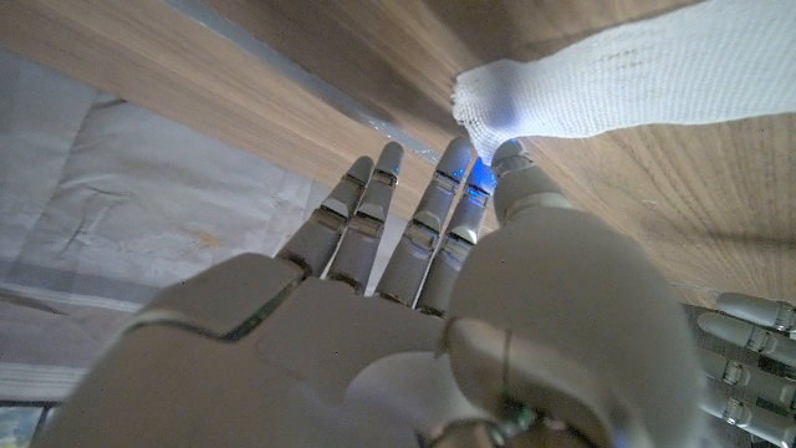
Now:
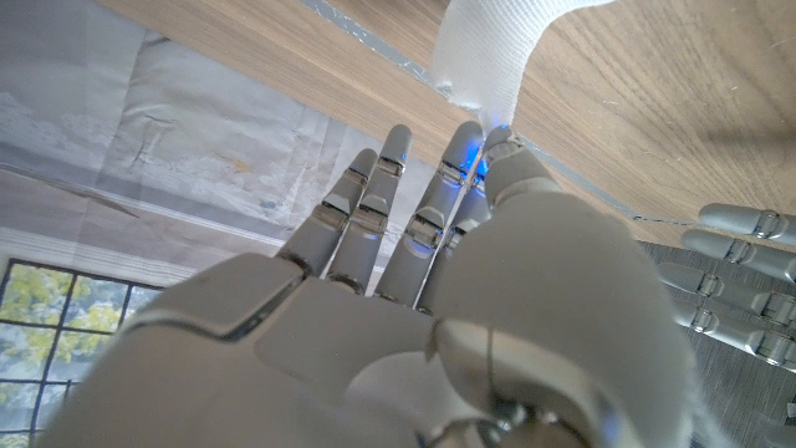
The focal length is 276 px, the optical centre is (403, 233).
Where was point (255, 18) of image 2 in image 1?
[245, 95]
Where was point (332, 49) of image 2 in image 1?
[336, 130]
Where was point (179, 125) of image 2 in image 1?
[133, 197]
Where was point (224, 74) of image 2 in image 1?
[193, 138]
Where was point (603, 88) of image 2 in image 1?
[648, 191]
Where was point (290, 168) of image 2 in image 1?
[268, 238]
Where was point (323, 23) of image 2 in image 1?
[333, 108]
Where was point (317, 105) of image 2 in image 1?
[301, 170]
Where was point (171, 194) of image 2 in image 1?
[115, 281]
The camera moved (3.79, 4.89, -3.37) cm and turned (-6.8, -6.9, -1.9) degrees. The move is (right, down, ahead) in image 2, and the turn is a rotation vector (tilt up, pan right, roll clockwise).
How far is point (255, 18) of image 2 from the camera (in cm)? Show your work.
Same point in image 1: (245, 95)
Lens distortion: small, but non-square pixels can throw off triangulation
Depth ≈ 23.2 cm
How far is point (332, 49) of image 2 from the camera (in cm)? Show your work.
Same point in image 1: (336, 130)
Lens distortion: small, but non-square pixels can throw off triangulation
Depth ≈ 24.1 cm
